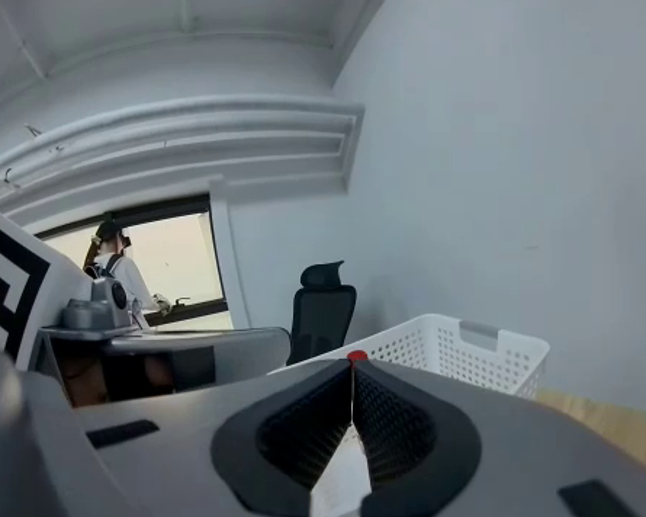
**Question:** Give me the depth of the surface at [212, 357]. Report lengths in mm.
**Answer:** 102

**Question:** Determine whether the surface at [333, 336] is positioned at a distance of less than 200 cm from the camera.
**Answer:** Yes.

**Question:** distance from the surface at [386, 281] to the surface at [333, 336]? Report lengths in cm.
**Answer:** 56

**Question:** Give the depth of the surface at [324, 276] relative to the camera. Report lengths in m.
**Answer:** 1.30

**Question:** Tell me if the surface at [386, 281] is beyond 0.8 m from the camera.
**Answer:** Yes.

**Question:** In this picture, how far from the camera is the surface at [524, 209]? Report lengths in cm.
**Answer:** 54

